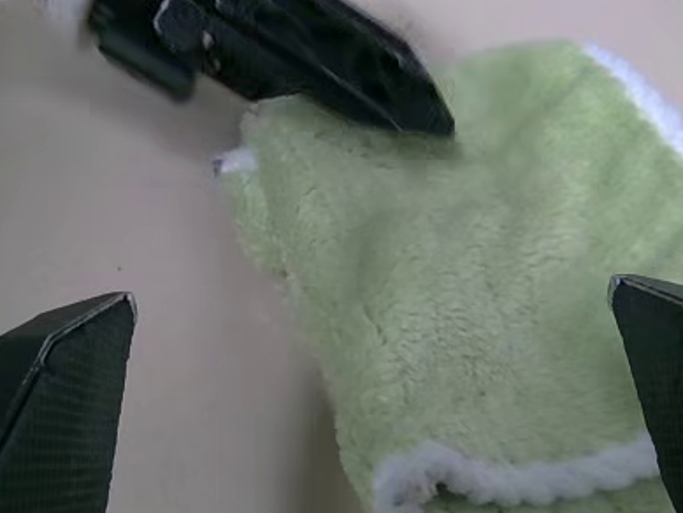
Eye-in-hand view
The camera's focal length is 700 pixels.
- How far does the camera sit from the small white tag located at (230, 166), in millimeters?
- The small white tag located at (230, 166) sits about 207 millimeters away.
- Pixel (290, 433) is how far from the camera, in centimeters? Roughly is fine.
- It's about 16 centimeters away.
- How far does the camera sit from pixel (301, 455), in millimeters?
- Roughly 160 millimeters from the viewpoint.
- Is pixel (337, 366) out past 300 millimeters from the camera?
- no
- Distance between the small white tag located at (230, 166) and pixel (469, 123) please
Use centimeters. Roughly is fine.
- 7 centimeters
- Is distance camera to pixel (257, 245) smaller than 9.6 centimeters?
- no
